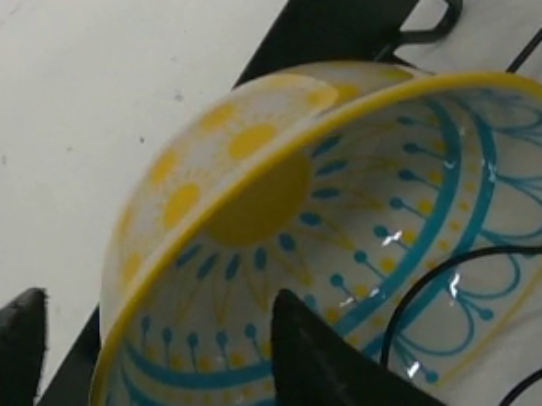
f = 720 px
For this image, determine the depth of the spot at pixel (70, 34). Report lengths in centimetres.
29.4
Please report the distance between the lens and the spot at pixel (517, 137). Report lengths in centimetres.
15.8
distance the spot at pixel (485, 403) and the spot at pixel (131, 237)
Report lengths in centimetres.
11.3
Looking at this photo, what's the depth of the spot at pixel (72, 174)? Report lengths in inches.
11.6
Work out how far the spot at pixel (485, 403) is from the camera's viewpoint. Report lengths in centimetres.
19.2
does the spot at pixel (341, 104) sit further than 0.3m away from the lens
no
